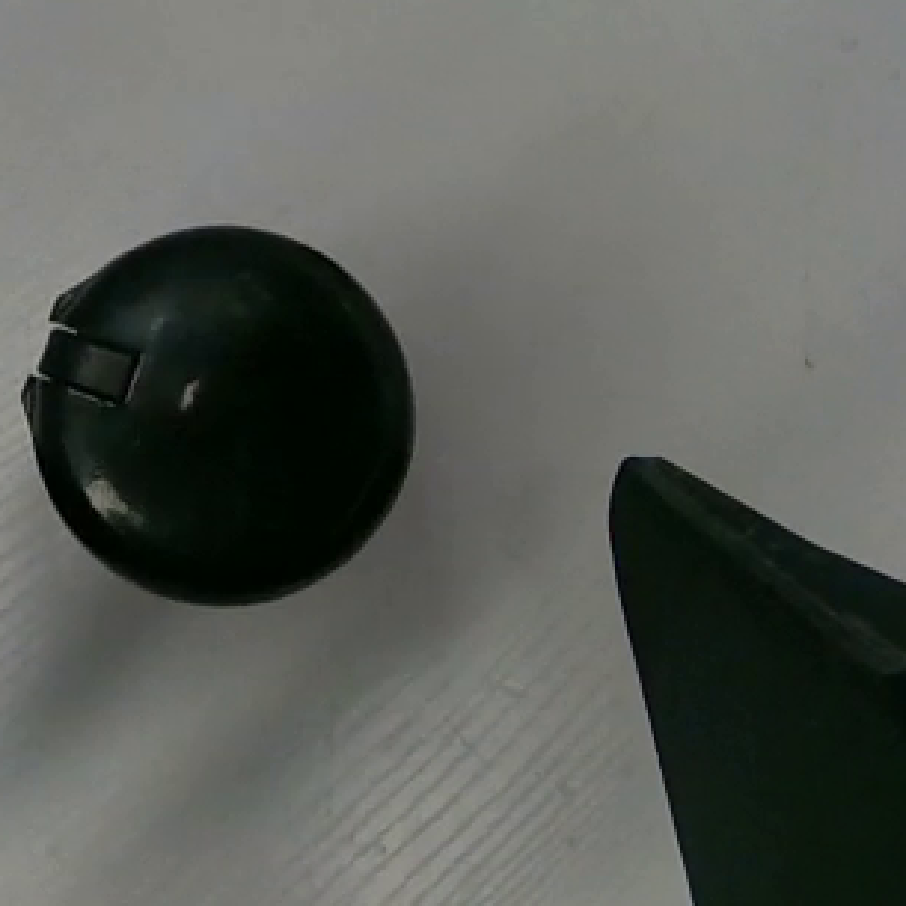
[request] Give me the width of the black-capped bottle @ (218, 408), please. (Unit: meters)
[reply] 0.039 m
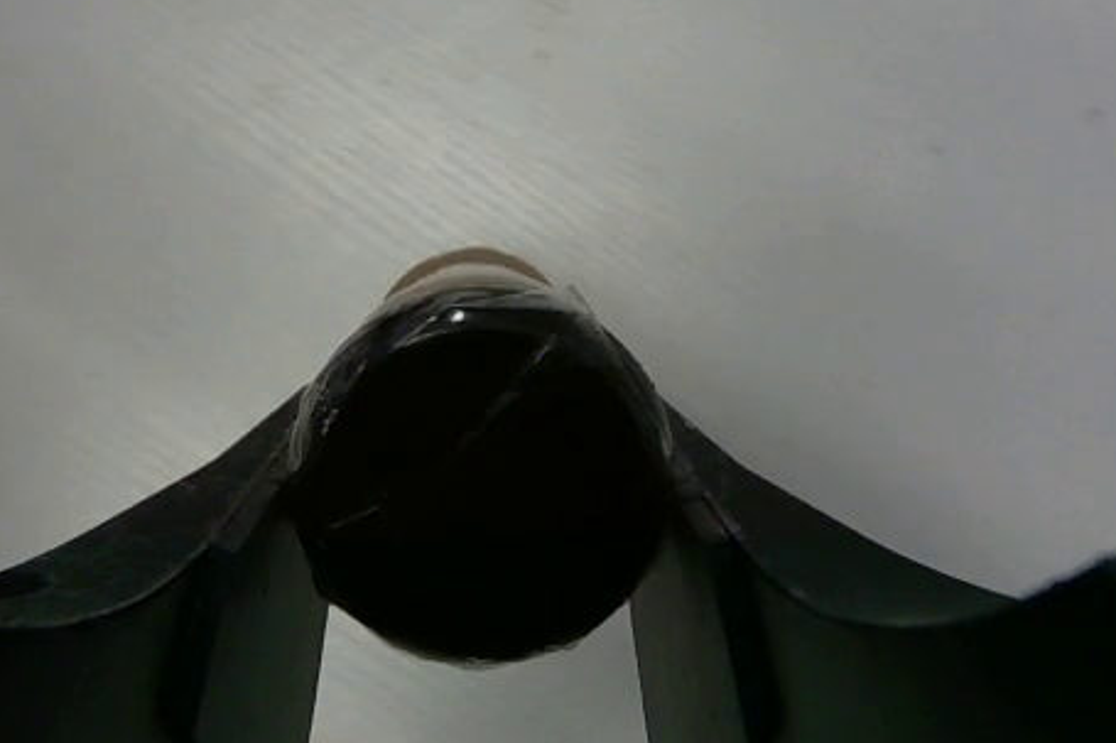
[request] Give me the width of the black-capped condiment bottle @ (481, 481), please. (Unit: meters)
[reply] 0.040 m
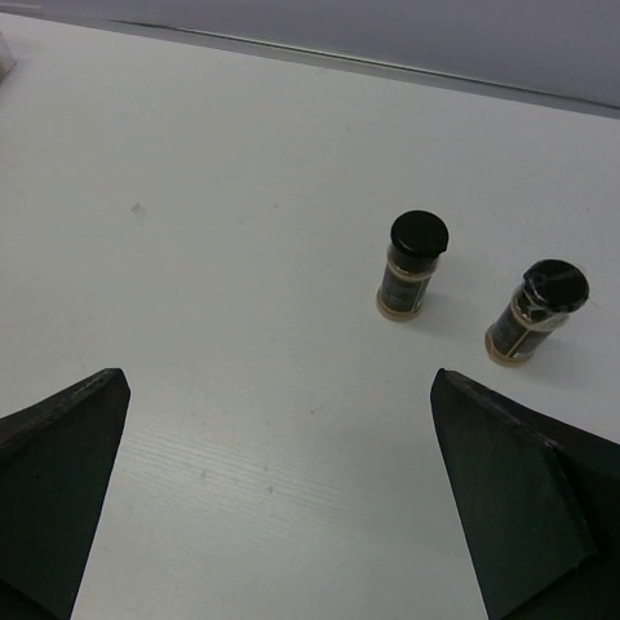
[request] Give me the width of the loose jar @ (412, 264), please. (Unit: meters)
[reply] 0.035 m
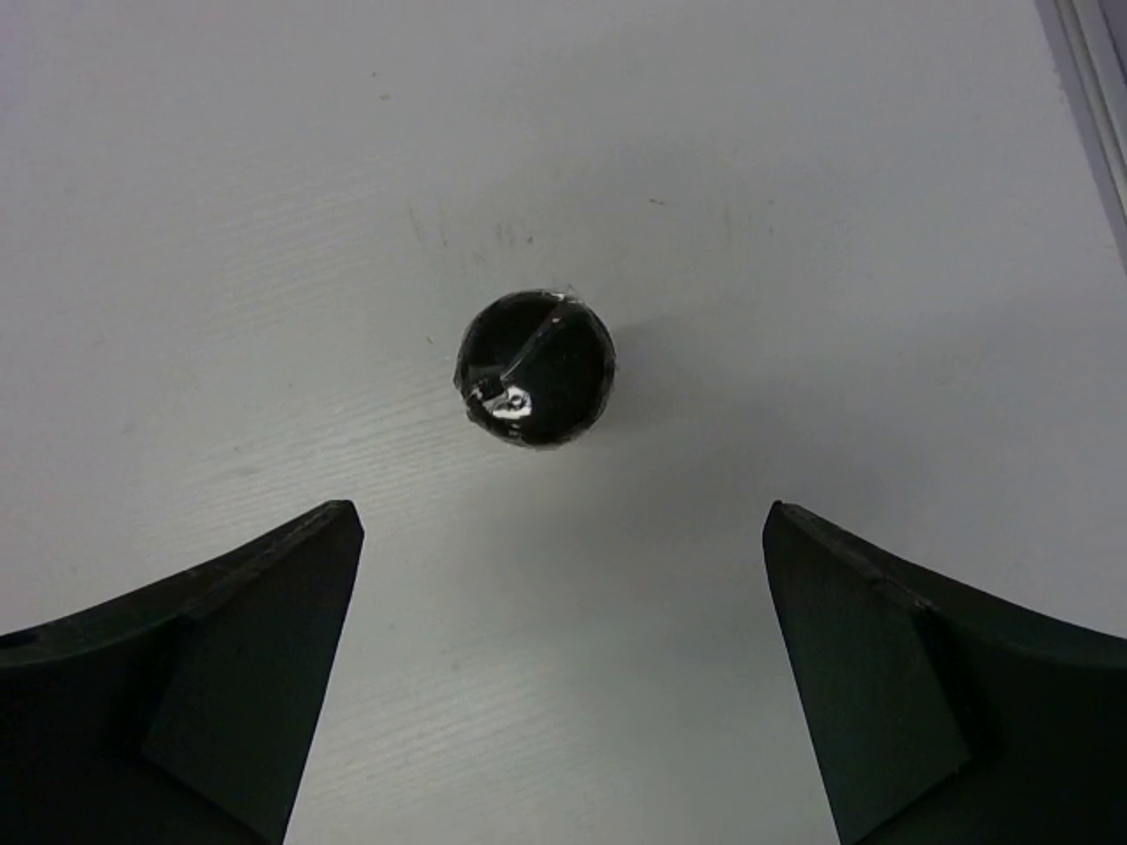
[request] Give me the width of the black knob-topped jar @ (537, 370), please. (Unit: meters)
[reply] 0.039 m
